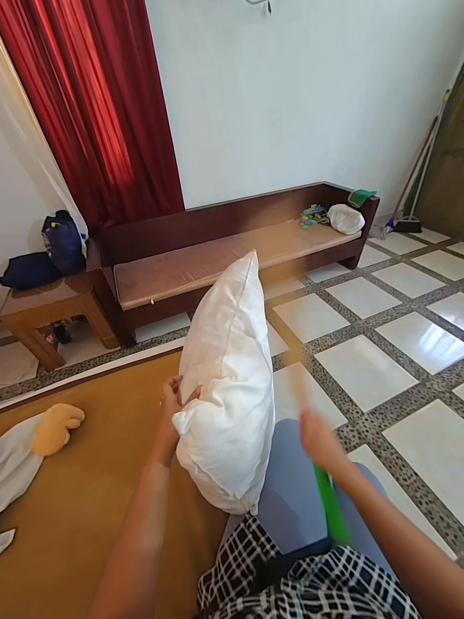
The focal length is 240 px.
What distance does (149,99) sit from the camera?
52.45 inches

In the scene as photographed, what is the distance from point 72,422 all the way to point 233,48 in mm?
2187

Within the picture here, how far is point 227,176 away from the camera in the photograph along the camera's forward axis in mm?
2088

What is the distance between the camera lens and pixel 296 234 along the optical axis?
2.10 metres

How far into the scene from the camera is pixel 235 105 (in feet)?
5.73

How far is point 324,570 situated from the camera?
1.335ft

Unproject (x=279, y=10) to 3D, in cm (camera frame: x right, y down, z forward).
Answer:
(28.7, -180.2, 142.5)

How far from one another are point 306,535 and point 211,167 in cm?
227.3

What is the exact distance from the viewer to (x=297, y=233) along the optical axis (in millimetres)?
2101

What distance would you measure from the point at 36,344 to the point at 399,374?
212.1 centimetres

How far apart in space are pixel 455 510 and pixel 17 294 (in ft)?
7.66

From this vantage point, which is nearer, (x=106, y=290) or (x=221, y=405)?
(x=221, y=405)

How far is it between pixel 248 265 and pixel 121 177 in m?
1.32

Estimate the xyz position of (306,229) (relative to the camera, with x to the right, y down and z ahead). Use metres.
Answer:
(0.659, -0.707, 2.091)

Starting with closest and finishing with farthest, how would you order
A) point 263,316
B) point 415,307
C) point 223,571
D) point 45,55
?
1. point 223,571
2. point 263,316
3. point 45,55
4. point 415,307

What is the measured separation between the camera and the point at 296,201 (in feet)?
7.18

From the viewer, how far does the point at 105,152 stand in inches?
54.54

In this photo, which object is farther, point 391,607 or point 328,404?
point 328,404

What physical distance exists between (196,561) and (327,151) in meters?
2.59

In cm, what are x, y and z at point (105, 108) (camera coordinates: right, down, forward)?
(-68.9, -109.4, 129.1)

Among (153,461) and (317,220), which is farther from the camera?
(317,220)

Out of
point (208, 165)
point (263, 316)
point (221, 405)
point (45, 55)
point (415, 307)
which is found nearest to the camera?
point (221, 405)

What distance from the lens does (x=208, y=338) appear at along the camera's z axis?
0.49 m
